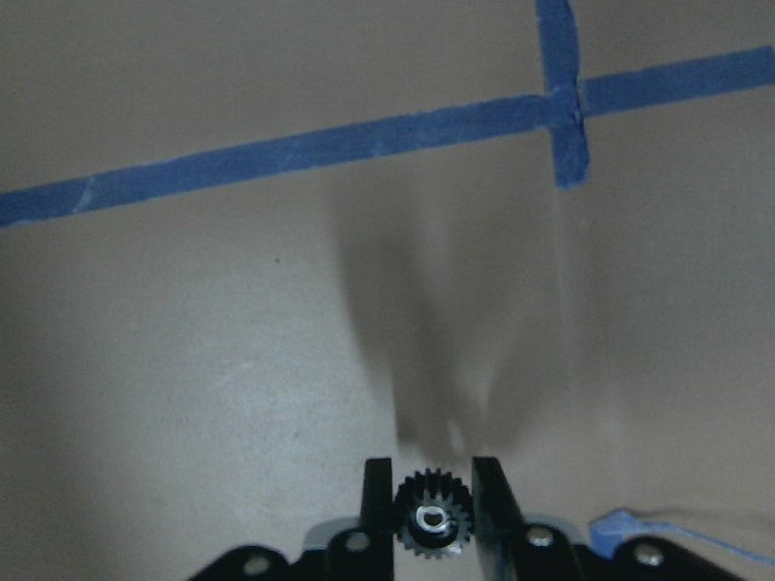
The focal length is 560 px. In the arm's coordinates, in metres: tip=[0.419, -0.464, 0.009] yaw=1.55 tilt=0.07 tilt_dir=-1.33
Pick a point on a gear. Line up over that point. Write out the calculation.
Gear: at (434, 505)
Spot straight below the gripper: (431, 493)
Offset right in the picture ≈ 0.000 m
Offset up in the picture ≈ 0.006 m (measured parallel to the ground, though from here the point appears below the landing spot)
Picture right, in the arm's axes = (cos(yaw), sin(yaw)) = (cos(1.55), sin(1.55)) = (0.021, 1.000)
Picture up, in the arm's axes = (-sin(yaw), cos(yaw)) = (-1.000, 0.021)
Move = offset right × picture right + offset up × picture up = 0.000 × (0.021, 1.000) + 0.006 × (-1.000, 0.021) = (-0.006, 0.000) m
New position = tip + move = (0.419, -0.464) + (-0.006, 0.000) = (0.413, -0.464) m
Distance to move = √((-0.006)² + 0.000²) = 0.006 m
Already lined up (within 0.02 m)? 0.006 < 0.02, so yes
